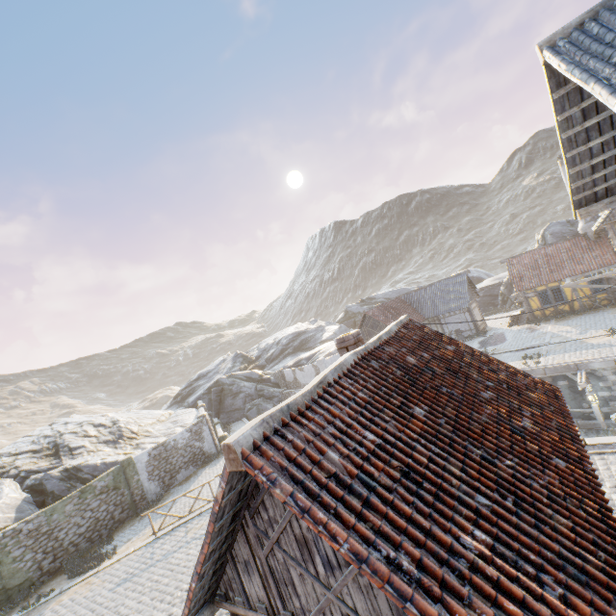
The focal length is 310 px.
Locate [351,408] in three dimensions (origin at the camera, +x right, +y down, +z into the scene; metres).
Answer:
(0.67, 1.54, 4.72)

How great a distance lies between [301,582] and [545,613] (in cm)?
279

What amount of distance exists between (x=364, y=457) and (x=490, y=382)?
488cm

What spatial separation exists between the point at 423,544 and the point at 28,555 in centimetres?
2043

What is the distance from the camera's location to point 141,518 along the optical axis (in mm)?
17422

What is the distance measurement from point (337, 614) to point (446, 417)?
3157 mm

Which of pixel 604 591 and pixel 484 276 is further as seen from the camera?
pixel 484 276

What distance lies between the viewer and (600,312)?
2248cm

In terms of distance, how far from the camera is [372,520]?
3.11m

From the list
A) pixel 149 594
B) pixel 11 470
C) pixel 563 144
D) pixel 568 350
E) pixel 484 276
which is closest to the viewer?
pixel 563 144

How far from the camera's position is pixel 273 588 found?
4.43 m

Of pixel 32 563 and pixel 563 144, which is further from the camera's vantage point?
pixel 32 563

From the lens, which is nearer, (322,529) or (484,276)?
(322,529)

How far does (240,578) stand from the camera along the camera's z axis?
484cm

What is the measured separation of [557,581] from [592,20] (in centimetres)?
782

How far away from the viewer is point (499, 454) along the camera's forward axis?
4.78 m

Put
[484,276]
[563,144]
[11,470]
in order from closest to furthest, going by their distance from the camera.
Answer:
[563,144] → [11,470] → [484,276]

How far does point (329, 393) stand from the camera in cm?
490

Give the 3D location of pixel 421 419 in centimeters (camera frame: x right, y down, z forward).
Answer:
(183, 180, 498)

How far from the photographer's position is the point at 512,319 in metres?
28.2

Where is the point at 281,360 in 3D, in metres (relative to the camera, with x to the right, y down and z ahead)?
(-3.62, 7.17, 42.09)

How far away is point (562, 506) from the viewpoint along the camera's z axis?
4141 millimetres

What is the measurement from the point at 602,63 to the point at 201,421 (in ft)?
84.1
